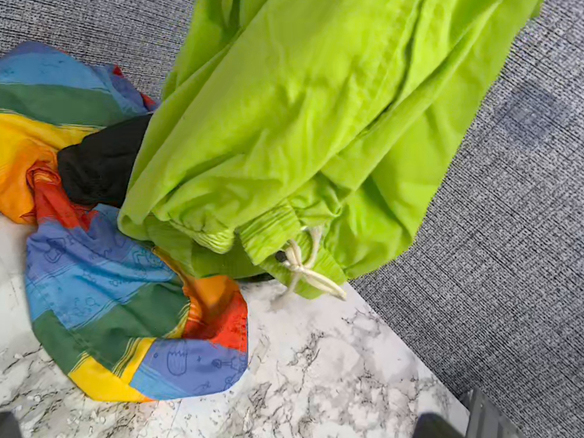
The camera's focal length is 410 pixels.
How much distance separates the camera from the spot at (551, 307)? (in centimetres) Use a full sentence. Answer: The z-distance from the camera to the spot at (551, 307) is 67.4 centimeters.
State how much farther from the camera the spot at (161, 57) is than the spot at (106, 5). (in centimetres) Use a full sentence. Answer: The depth gap between the spot at (106, 5) and the farther spot at (161, 57) is 15.9 centimeters.
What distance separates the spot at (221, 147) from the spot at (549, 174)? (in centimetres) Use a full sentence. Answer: Measured in 3D, the distance from the spot at (221, 147) to the spot at (549, 174) is 58.0 centimeters.
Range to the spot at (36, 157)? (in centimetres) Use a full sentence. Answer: In camera coordinates, the spot at (36, 157) has a depth of 39.8 centimeters.
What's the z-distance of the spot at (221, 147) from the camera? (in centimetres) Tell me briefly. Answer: The spot at (221, 147) sits 21.0 centimeters from the camera.
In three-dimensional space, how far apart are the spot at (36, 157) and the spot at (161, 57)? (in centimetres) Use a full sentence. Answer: The actual distance between the spot at (36, 157) and the spot at (161, 57) is close to 41.6 centimeters.
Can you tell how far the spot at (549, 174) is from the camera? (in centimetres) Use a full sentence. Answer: The distance from the camera to the spot at (549, 174) is 64.5 centimeters.
